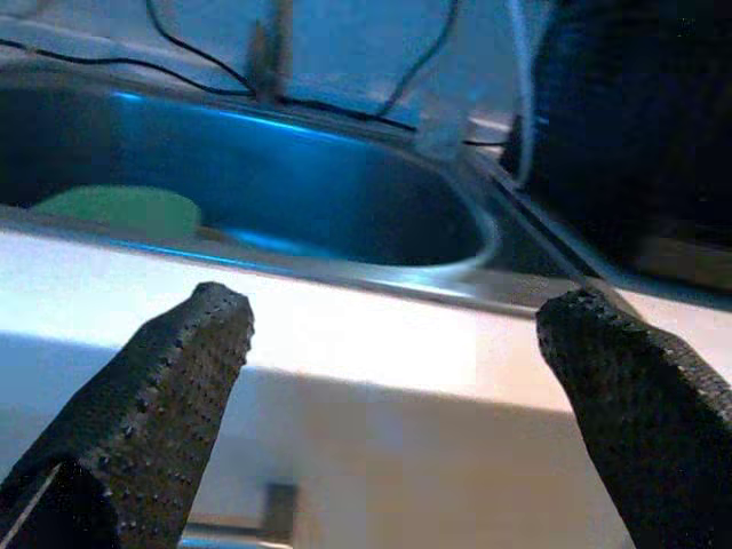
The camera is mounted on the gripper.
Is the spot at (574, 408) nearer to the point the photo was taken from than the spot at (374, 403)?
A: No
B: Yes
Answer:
B: Yes
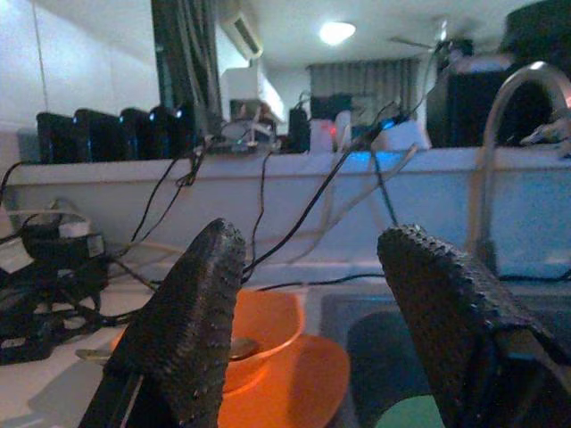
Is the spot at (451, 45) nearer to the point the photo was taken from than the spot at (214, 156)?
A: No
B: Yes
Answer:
A: No
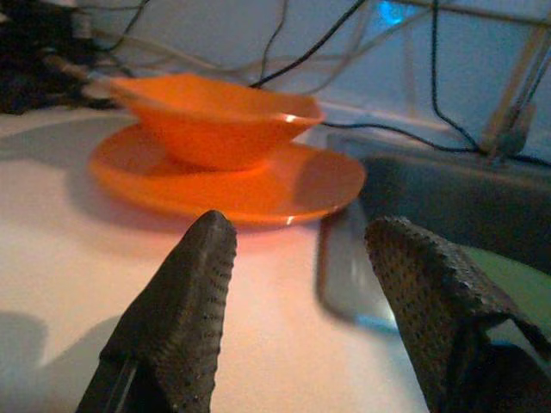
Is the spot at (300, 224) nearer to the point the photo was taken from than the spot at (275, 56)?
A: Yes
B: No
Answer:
A: Yes
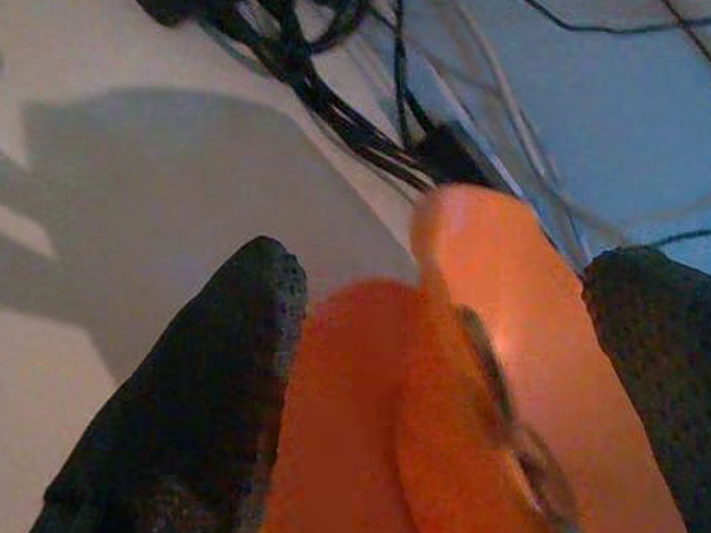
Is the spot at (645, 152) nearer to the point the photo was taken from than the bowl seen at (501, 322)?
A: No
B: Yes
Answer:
A: No
